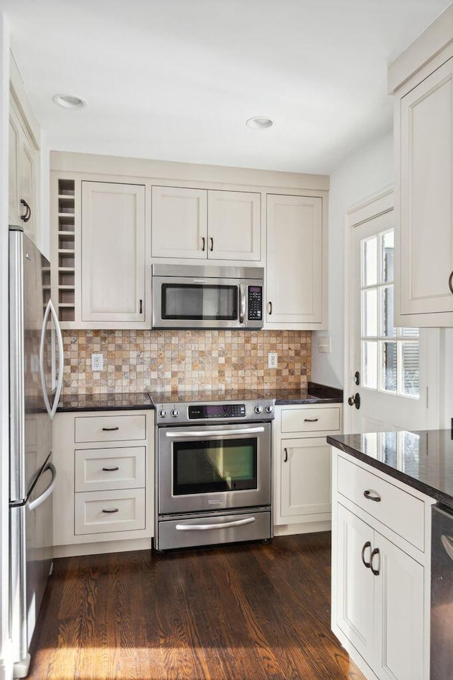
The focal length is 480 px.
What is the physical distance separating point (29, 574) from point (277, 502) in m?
1.62

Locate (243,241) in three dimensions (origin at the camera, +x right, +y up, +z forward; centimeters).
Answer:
(12, 68, 331)

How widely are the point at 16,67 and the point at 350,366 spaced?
2.42 meters

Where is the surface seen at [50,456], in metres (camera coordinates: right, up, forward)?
(-0.95, -0.63, 2.57)

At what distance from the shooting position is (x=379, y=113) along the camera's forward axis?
2430 mm

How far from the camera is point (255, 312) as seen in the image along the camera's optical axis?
10.6ft

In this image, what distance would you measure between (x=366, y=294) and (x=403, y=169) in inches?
42.4

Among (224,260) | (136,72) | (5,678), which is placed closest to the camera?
(5,678)

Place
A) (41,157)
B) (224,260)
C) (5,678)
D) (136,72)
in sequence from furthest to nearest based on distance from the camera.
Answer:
(224,260) > (41,157) > (136,72) > (5,678)

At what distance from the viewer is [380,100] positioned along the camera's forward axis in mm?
2287

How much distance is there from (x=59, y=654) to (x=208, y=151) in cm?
273

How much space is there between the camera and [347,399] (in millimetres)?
3127

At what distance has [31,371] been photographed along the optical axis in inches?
76.8

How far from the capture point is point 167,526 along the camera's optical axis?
9.43 feet

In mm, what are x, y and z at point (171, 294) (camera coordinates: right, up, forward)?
(-358, 300, 3102)

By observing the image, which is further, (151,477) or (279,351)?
(279,351)

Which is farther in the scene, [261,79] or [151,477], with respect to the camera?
[151,477]

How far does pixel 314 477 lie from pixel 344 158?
6.87ft

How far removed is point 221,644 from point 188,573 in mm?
649

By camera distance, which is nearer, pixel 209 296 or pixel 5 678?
pixel 5 678

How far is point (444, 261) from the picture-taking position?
1718 millimetres

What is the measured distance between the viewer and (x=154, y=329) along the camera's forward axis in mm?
3104

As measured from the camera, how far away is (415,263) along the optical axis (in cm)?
190
